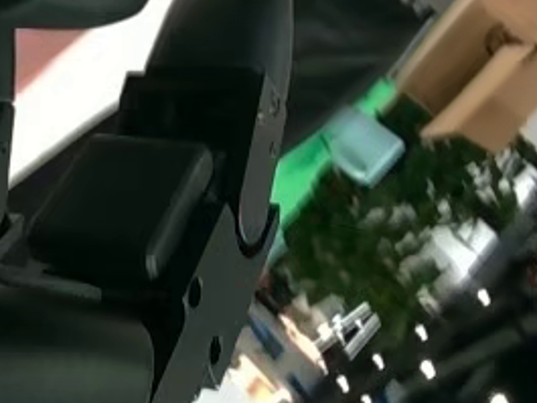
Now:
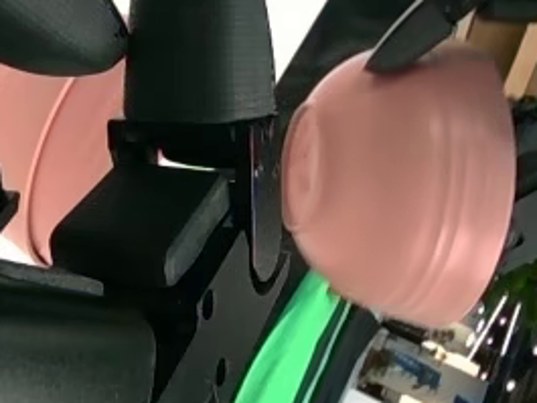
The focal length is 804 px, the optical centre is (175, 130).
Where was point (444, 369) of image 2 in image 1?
[290, 346]
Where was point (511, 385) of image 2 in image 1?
[341, 381]
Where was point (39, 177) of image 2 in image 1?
out of view
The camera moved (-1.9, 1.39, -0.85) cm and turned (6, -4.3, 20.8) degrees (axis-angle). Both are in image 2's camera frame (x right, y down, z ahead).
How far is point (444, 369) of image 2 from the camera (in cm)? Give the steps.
In image 1: (290, 346)
Lens distortion: small
Corrected for the turn = (290, 346) rotated by (-6, 4.3, -20.8) degrees = (444, 372)
Parallax in y = 372 - 369 = 3 px, too small to triangulate
Depth ≈ 510.2 cm
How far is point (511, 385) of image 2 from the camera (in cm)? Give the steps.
In image 1: (341, 381)
Lens distortion: small
Corrected for the turn = (341, 381) rotated by (-6, 4.3, -20.8) degrees = (510, 390)
Parallax in y = 390 - 385 = 5 px, too small to triangulate
Depth ≈ 509.9 cm
